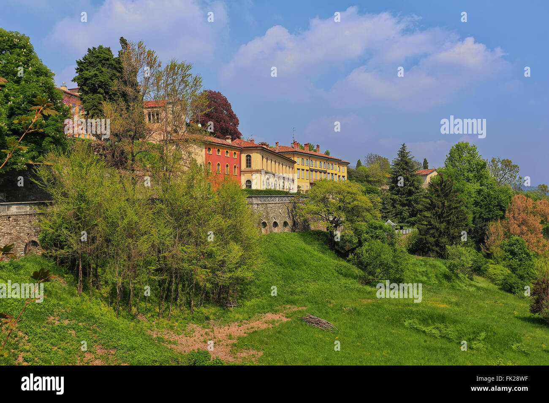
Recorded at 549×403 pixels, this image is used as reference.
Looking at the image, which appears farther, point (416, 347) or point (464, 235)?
point (464, 235)

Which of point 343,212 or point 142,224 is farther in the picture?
point 343,212

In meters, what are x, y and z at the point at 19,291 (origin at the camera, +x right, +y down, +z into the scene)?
(-13.95, 4.90, 18.23)

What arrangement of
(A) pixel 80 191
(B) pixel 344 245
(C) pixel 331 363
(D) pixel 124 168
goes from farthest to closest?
(B) pixel 344 245 → (D) pixel 124 168 → (A) pixel 80 191 → (C) pixel 331 363

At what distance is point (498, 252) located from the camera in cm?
4866

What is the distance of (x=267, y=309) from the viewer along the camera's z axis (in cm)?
2706

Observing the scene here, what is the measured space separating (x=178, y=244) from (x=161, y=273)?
3.65 meters

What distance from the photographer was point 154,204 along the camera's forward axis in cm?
2603

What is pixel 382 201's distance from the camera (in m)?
57.7

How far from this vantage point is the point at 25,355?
14.9 metres

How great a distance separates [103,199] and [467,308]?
2986 centimetres

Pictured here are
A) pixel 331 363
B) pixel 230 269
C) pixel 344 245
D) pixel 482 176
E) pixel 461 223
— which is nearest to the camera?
pixel 331 363

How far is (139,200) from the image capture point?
23812 mm

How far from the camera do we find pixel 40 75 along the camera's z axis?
28.9 metres

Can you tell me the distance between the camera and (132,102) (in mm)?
30312

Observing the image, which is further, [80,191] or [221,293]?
[221,293]

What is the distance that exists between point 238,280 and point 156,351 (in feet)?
35.7

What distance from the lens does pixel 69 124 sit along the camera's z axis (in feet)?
120

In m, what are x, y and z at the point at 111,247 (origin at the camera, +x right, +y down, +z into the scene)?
(-10.60, 3.01, 21.73)

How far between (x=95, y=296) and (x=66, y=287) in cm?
184

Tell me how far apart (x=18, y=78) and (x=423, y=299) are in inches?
1566

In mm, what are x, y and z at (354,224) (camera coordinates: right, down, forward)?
(9765, 2742, 40500)

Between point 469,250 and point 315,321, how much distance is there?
1305 inches
